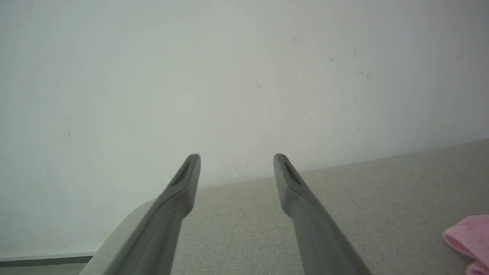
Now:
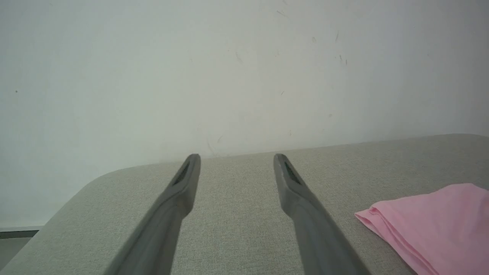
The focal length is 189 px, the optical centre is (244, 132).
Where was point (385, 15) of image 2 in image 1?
[402, 24]
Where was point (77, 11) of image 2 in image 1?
[116, 61]
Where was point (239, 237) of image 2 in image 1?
[275, 265]
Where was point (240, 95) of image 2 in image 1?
[263, 118]
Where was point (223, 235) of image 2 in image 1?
[259, 263]
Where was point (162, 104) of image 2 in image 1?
[192, 134]
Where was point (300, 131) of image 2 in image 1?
[328, 148]
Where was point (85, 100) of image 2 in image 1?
[125, 136]
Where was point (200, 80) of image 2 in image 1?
[224, 108]
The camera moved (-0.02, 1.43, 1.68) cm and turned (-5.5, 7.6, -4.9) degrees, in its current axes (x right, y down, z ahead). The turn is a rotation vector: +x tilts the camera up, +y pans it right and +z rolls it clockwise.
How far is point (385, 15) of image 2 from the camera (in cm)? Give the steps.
Same point in image 1: (402, 24)
Lens distortion: too large to triangulate
Depth ≈ 49.4 cm
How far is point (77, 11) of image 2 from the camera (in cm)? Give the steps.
Same point in image 1: (116, 61)
Lens distortion: too large to triangulate
Depth ≈ 45.0 cm
